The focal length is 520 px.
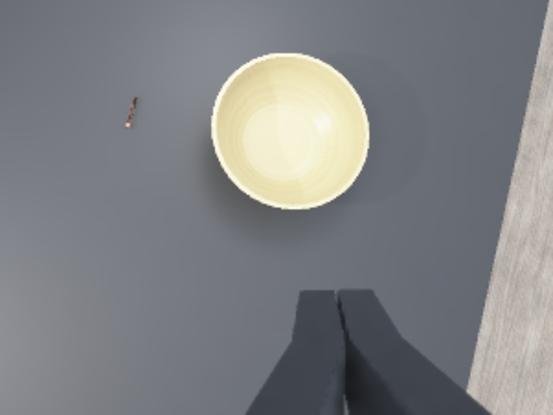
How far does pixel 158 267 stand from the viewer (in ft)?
1.307

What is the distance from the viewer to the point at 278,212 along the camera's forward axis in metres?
0.422

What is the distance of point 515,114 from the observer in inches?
18.78

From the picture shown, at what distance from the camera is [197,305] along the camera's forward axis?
0.400 metres

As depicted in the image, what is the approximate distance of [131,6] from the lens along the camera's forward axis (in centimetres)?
41.9

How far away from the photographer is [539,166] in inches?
51.41

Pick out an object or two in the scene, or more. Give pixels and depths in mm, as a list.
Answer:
- bowl (291, 131): 428 mm

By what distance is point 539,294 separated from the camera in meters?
1.260
